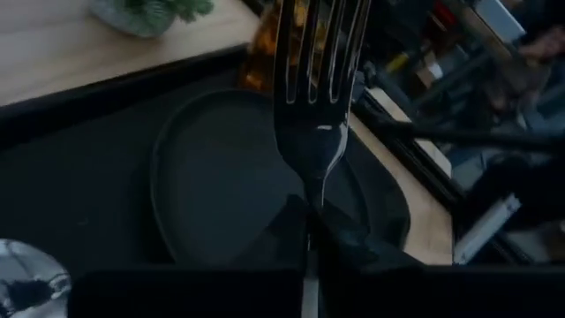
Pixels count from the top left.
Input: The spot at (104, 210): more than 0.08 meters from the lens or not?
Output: yes
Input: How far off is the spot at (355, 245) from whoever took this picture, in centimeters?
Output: 7 centimeters
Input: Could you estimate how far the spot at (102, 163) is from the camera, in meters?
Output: 0.22 meters
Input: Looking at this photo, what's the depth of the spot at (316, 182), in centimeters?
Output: 10 centimeters
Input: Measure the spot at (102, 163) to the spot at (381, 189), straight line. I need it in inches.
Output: 14 inches
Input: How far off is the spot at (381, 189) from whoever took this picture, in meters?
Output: 0.43 meters
